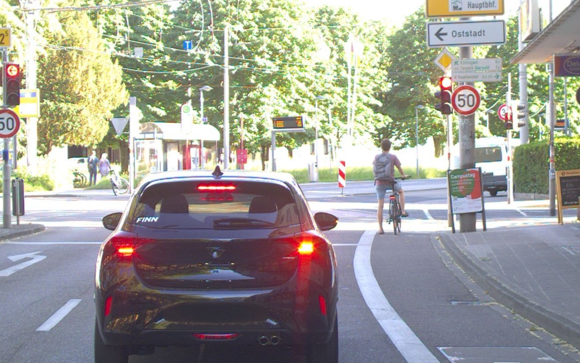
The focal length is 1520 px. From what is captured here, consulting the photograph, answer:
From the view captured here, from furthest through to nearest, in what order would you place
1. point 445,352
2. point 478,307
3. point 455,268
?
point 455,268, point 478,307, point 445,352

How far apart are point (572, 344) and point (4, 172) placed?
57.8m

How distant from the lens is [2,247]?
25494 millimetres

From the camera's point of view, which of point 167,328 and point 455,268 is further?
point 455,268

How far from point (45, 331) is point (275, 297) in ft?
14.6

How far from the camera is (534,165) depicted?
51263mm

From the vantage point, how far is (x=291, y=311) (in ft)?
32.4

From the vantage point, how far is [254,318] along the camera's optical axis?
9.87 m

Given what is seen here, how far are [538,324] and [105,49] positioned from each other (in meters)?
62.6

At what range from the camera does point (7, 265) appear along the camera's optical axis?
2192 cm

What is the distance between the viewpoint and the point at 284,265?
9.89m

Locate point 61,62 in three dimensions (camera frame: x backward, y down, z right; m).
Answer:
(-75.94, -5.90, -11.40)

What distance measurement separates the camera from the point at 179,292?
9.88 m

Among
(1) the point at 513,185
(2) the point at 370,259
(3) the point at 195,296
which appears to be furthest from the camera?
(1) the point at 513,185

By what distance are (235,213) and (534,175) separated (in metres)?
41.9

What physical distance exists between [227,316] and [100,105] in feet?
218

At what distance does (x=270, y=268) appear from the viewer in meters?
9.97

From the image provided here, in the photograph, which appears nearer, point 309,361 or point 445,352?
point 309,361

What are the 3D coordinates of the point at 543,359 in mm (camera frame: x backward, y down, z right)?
(-12109, 1404, 2022)

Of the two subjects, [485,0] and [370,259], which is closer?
[370,259]

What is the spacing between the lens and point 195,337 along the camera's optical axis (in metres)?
9.80

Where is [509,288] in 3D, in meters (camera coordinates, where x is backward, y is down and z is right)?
(-17.35, 1.21, 2.51)

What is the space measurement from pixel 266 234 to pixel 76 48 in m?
67.1
